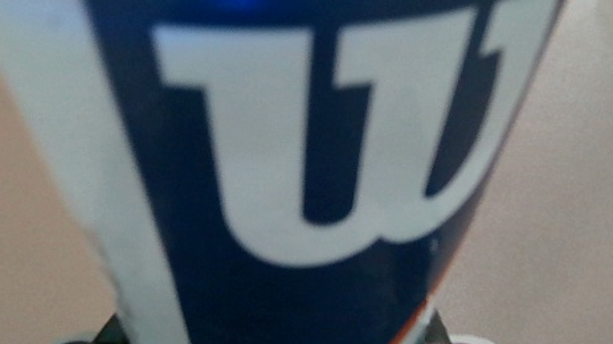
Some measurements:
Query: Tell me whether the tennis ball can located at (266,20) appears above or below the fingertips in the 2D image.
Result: above
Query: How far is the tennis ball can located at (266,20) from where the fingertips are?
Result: around 134 mm
